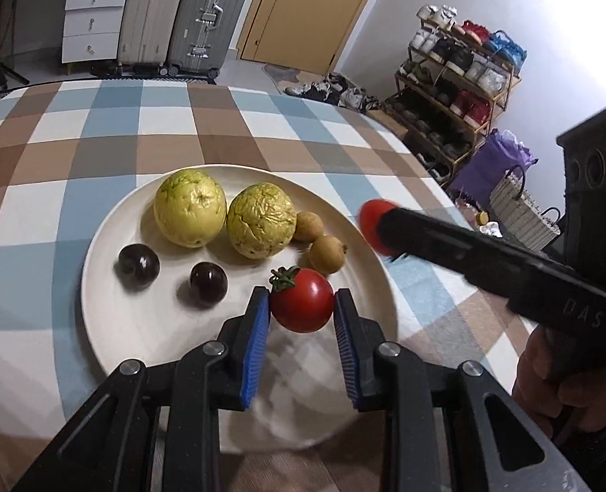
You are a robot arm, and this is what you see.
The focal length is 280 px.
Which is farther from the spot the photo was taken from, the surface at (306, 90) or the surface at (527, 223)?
The surface at (306, 90).
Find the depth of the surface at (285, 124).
40.3 centimeters.
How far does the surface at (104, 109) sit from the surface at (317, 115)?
36.1 centimeters.
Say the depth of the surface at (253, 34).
210.0 centimeters.
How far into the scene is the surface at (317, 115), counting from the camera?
47.0 centimeters.
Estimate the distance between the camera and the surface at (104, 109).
26.8 centimeters.
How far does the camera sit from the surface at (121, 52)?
119.7 centimeters.
